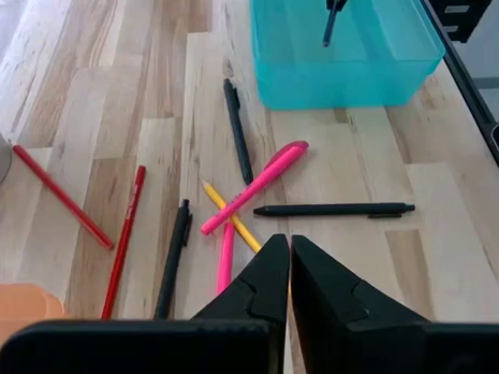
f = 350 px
Q: If we only count the gripper's forward direction, how far is the yellow pencil at (218, 200) from the fingertips? Answer in cm. Answer in JSON.
A: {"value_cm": 20.0}
Q: Looking at the gripper, is the yellow pencil at (218, 200) off to its left or its right? Answer in JSON.
A: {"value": "left"}
Q: Does the black pen at (185, 217) sit on the left-hand side of the gripper in this picture? Answer in JSON.
A: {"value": true}
Q: Is the pink pen at (287, 156) on the gripper's line, within 1 centimetre? Answer in JSON.
A: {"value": false}
Q: What forward advance puts the fingertips level with the pink pen at (287, 156)? Answer in cm. Answer in JSON.
A: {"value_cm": 22.9}
